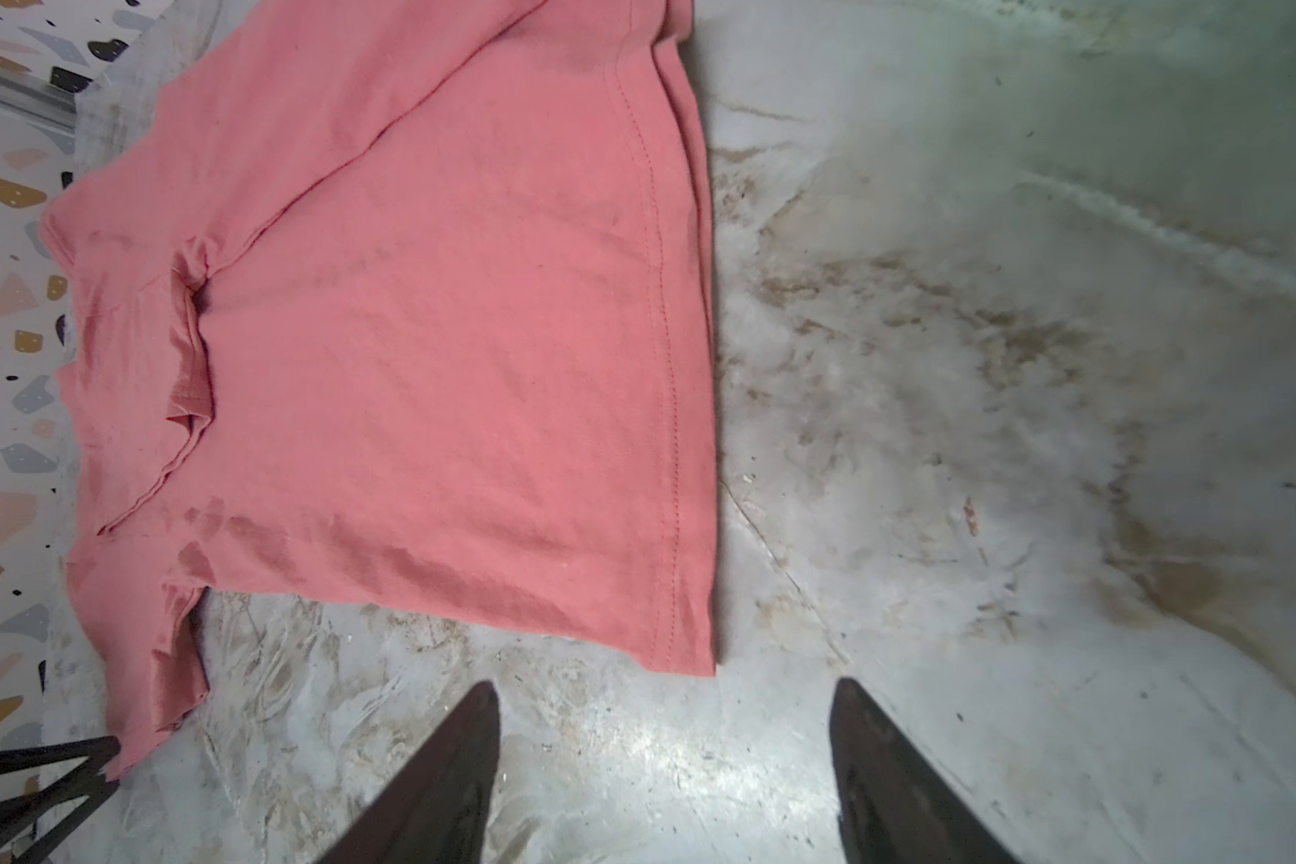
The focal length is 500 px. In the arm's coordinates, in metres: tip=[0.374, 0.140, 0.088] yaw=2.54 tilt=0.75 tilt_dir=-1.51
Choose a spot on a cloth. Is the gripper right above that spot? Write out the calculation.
Cloth: pixel (386, 383)
Where the gripper would land: (773, 614)
Error right in the image ≈ -0.195 m
Error up in the image ≈ 0.084 m
Image right, in the arm's axes = (cos(yaw), sin(yaw)) = (cos(2.54), sin(2.54)) = (-0.824, 0.566)
Image up, in the arm's axes = (-sin(yaw), cos(yaw)) = (-0.566, -0.824)
Move = error right × image right + error up × image up = -0.195 × (-0.824, 0.566) + 0.084 × (-0.566, -0.824) = (0.113, -0.180) m
New position = tip + move = (0.374, 0.140) + (0.113, -0.180) = (0.487, -0.040) m
Distance to move = √(0.113² + (-0.180)²) = 0.213 m
Lined up (within 0.02 m)? 0.213 ≥ 0.02, so no
